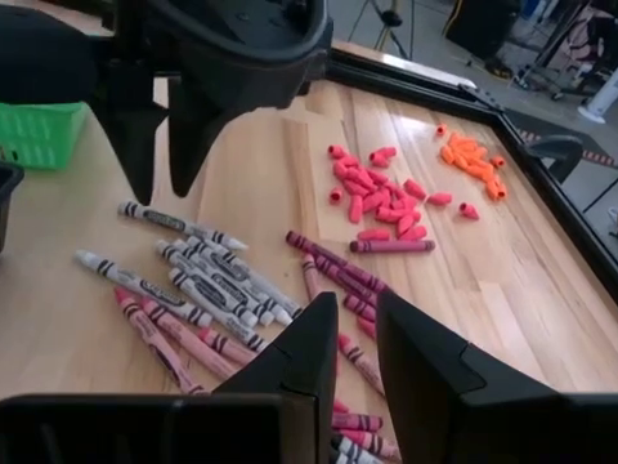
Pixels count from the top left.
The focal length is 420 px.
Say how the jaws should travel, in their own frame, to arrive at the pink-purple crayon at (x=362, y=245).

Right by 2.0 cm, down by 6.7 cm, forward by 20.6 cm.

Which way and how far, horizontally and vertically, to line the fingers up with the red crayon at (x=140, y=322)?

Left by 10.7 cm, down by 6.6 cm.

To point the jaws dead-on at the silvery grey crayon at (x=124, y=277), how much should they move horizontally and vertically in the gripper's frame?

Left by 12.5 cm, down by 5.1 cm.

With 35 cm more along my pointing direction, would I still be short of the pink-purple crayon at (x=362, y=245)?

No.

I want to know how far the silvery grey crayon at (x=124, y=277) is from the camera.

23.9 cm.

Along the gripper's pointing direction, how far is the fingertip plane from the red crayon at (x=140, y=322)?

9.5 cm.

